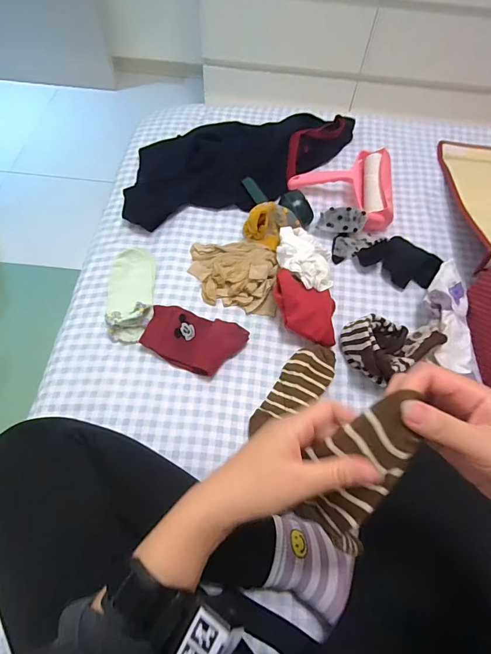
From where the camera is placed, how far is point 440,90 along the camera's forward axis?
4.958 feet

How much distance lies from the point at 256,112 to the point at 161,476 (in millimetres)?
808

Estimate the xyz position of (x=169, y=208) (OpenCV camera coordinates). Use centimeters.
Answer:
(-14.3, -22.3, 72.7)

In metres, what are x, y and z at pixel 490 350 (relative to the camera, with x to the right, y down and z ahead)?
(0.368, 0.036, 0.579)

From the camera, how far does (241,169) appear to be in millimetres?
767

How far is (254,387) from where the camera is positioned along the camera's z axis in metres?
0.57

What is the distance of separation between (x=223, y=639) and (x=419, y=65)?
72.39 inches

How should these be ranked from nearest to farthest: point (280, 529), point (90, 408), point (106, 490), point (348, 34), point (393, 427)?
point (393, 427), point (106, 490), point (280, 529), point (90, 408), point (348, 34)

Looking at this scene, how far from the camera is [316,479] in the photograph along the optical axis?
10.61 inches

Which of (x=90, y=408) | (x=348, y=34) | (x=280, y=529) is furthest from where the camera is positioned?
(x=348, y=34)

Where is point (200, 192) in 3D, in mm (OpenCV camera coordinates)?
(-88, -261, 747)

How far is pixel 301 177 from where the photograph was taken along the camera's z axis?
74.1 cm

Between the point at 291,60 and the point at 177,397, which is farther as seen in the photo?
the point at 291,60

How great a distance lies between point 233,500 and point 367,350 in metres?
0.34

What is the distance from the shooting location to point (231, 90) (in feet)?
5.03

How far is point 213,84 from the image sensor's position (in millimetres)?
1523

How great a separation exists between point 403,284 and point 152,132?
0.62m

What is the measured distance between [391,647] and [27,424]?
426 millimetres

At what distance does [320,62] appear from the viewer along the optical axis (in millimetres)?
1425

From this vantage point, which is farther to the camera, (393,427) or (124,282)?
(124,282)

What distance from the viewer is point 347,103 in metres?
1.52

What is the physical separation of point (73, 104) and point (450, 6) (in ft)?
5.33

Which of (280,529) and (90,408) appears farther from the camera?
(90,408)
